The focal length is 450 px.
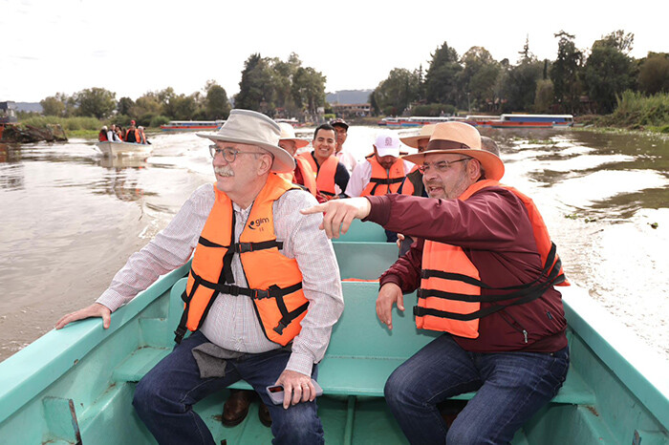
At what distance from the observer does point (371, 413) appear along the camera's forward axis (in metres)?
2.33

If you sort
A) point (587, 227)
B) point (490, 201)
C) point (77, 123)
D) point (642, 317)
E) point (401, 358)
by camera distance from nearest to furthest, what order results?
1. point (490, 201)
2. point (401, 358)
3. point (642, 317)
4. point (587, 227)
5. point (77, 123)

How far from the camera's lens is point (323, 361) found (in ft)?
6.83

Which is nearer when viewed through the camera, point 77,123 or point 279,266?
point 279,266

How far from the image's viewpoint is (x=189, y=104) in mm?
70938

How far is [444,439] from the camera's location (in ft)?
5.63

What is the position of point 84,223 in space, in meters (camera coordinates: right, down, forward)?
(-4.79, 0.03, 8.54)

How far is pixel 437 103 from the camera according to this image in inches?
2862

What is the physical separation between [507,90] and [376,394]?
5968 centimetres

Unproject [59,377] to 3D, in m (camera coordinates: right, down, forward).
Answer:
(-0.98, 0.56, 1.59)

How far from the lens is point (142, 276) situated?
6.45 feet

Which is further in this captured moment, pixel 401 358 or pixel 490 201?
pixel 401 358

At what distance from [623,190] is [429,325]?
11.0m

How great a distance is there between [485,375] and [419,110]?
71934 millimetres

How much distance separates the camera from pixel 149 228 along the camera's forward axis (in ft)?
26.7

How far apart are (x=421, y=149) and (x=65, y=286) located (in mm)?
4620

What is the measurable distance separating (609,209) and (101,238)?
952 cm

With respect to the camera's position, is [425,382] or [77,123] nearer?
[425,382]

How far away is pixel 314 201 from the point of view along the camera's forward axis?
1.90 meters

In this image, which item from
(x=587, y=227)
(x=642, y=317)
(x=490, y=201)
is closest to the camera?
(x=490, y=201)

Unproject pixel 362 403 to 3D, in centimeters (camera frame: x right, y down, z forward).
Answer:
(15, 98, 241)

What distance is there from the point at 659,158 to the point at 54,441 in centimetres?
1843

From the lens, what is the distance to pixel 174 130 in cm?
4978
